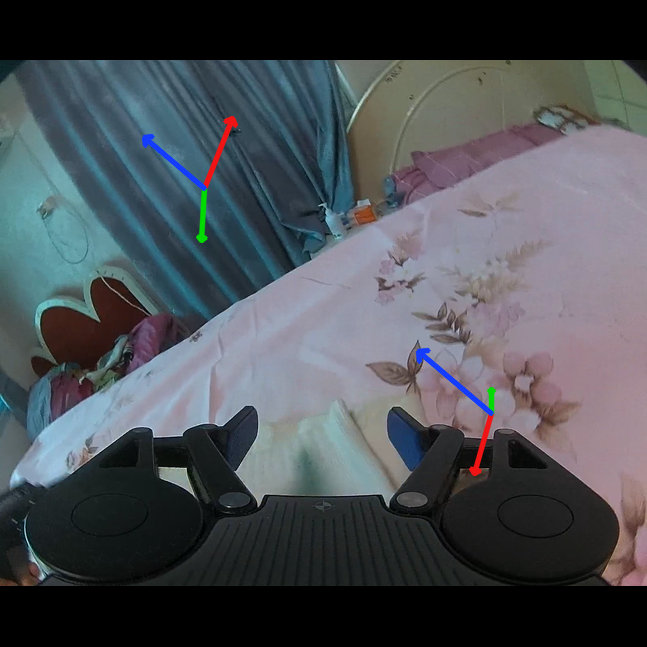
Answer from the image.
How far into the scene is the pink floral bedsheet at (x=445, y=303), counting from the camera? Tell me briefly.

25.3 cm from the camera.

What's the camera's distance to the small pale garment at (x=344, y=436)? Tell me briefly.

Approximately 21.0 cm.

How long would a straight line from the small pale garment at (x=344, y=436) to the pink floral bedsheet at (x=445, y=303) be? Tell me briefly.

Around 14.5 cm, point to point.

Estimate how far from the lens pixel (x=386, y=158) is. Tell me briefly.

About 122.7 cm from the camera.

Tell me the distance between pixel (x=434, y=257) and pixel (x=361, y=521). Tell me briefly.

Looks like 29.8 cm.

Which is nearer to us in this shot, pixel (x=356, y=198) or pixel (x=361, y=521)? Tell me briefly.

Looks like pixel (x=361, y=521).

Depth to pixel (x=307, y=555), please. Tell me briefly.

4.3 cm.

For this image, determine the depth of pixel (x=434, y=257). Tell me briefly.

Approximately 30.0 cm.

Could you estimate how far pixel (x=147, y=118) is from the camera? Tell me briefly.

Approximately 91.0 cm.

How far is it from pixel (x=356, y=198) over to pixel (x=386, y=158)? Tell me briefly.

approx 25.4 cm

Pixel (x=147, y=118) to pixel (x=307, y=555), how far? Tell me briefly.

I get 156.1 cm.

